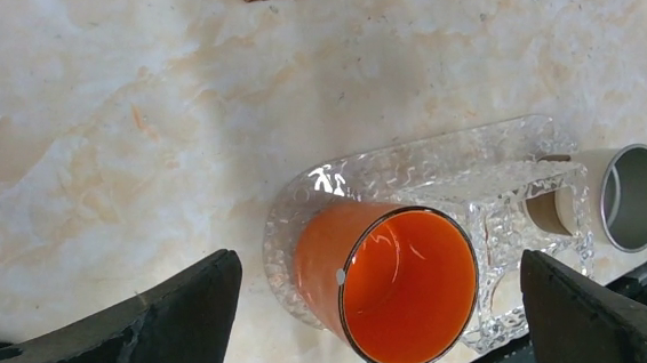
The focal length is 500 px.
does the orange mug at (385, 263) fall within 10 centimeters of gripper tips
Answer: no
